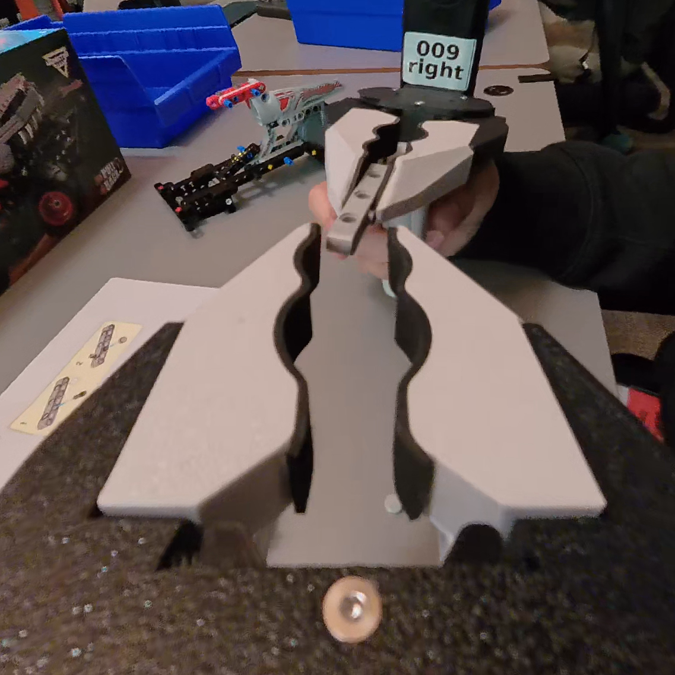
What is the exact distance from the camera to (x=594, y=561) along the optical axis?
6.0 centimetres

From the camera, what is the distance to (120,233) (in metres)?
0.41

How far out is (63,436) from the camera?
0.252 ft

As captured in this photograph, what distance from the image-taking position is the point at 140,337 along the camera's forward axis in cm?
32.0

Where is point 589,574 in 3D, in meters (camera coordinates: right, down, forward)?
(0.030, 0.027, 0.059)

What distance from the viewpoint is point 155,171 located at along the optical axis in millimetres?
486

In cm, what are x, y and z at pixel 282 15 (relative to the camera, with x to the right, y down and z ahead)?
(-11.1, -65.6, 89.6)

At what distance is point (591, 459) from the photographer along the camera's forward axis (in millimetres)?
71

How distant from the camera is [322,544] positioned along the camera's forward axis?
0.718 ft

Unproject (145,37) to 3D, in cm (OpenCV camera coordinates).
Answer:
(-26.4, -41.6, 62.1)

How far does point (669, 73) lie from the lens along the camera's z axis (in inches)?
39.32

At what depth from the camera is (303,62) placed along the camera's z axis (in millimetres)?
689

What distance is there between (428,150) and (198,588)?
0.17 metres
